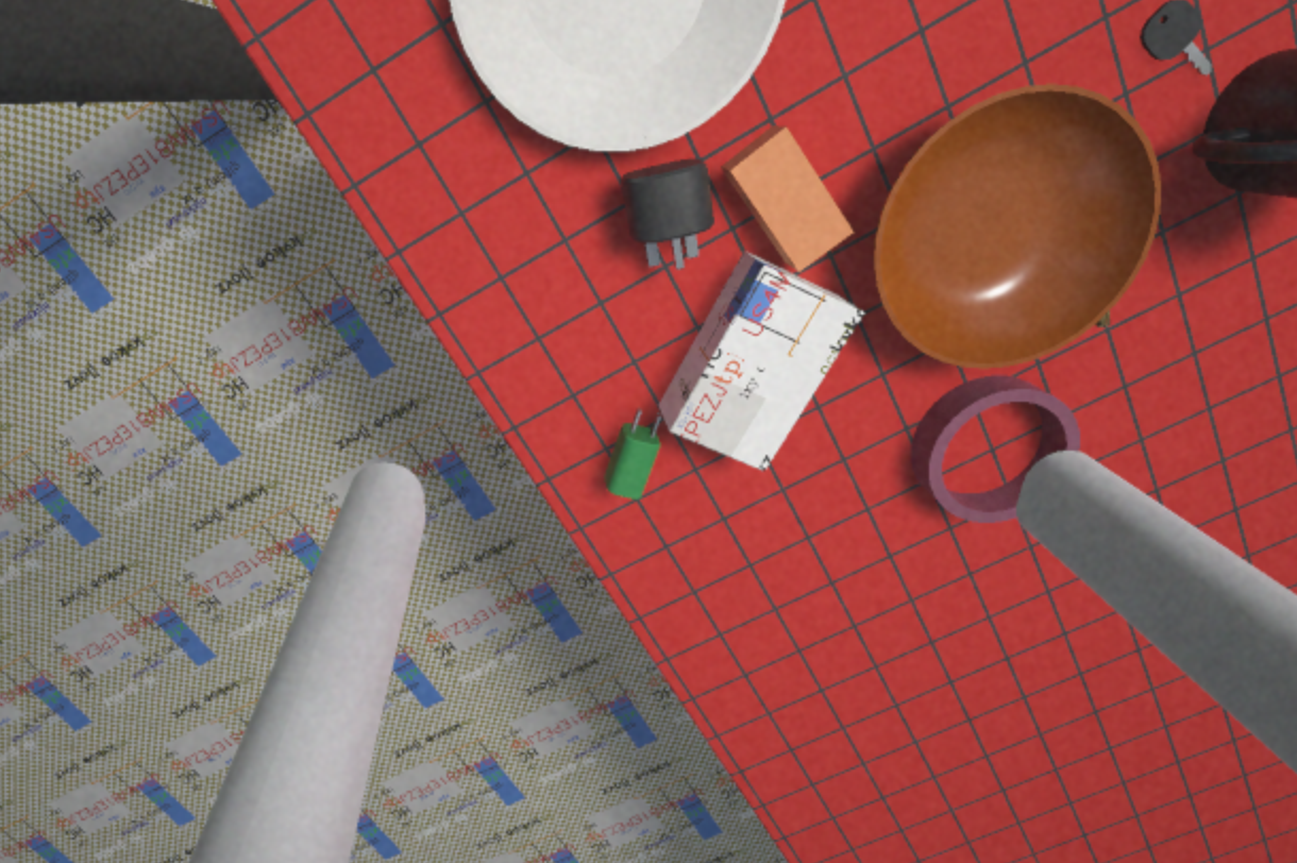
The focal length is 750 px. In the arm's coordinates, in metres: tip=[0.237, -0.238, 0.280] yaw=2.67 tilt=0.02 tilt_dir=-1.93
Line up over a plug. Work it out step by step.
Plug: pixel (668, 207)
Going straight down, the gripper lands at: (584, 215)
Error right in the image ≈ 0.040 m
Error up in the image ≈ 0.010 m
Image right, in the arm's axes = (cos(yaw), sin(yaw)) = (cos(2.67), sin(2.67)) = (-0.891, 0.454)
Image up, in the arm's axes = (-sin(yaw), cos(yaw)) = (-0.454, -0.891)
Move = error right × image right + error up × image up = 0.040 × (-0.891, 0.454) + 0.010 × (-0.454, -0.891) = (-0.040, 0.009) m
Goal = tip + move = (0.237, -0.238) + (-0.040, 0.009) = (0.197, -0.229) m
Length of the move = √((-0.040)² + 0.009²) = 0.041 m
Already lined up (within 0.02 m)? 0.041 ≥ 0.02, so no
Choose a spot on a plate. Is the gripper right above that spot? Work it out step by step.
Plate: pixel (617, 5)
Going straight down, the gripper lands at: (584, 215)
Error right in the image ≈ 0.016 m
Error up in the image ≈ 0.106 m
Image right, in the arm's axes = (cos(yaw), sin(yaw)) = (cos(2.67), sin(2.67)) = (-0.891, 0.454)
Image up, in the arm's axes = (-sin(yaw), cos(yaw)) = (-0.454, -0.891)
Move = error right × image right + error up × image up = 0.016 × (-0.891, 0.454) + 0.106 × (-0.454, -0.891) = (-0.062, -0.087) m
Goal = tip + move = (0.237, -0.238) + (-0.062, -0.087) = (0.175, -0.325) m
Length of the move = √((-0.062)² + (-0.087)²) = 0.107 m
Lined up (within 0.02 m)? 0.107 ≥ 0.02, so no
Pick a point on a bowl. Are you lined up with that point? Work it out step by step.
Bowl: pixel (1017, 226)
Going straight down, the gripper lands at: (584, 215)
Error right in the image ≈ 0.248 m
Error up in the image ≈ -0.008 m
Image right, in the arm's axes = (cos(yaw), sin(yaw)) = (cos(2.67), sin(2.67)) = (-0.891, 0.454)
Image up, in the arm's axes = (-sin(yaw), cos(yaw)) = (-0.454, -0.891)
Move = error right × image right + error up × image up = 0.248 × (-0.891, 0.454) + (-0.008) × (-0.454, -0.891) = (-0.217, 0.120) m
Goal = tip + move = (0.237, -0.238) + (-0.217, 0.120) = (0.020, -0.118) m
Length of the move = √((-0.217)² + 0.120²) = 0.248 m
Lined up (within 0.02 m)? 0.248 ≥ 0.02, so no
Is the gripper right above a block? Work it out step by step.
Block: pixel (787, 198)
Going straight down, the gripper lands at: (584, 215)
Error right in the image ≈ 0.108 m
Error up in the image ≈ 0.011 m
Image right, in the arm's axes = (cos(yaw), sin(yaw)) = (cos(2.67), sin(2.67)) = (-0.891, 0.454)
Image up, in the arm's axes = (-sin(yaw), cos(yaw)) = (-0.454, -0.891)
Move = error right × image right + error up × image up = 0.108 × (-0.891, 0.454) + 0.011 × (-0.454, -0.891) = (-0.101, 0.039) m
Goal = tip + move = (0.237, -0.238) + (-0.101, 0.039) = (0.136, -0.199) m
Length of the move = √((-0.101)² + 0.039²) = 0.108 m
Lined up (within 0.02 m)? 0.108 ≥ 0.02, so no
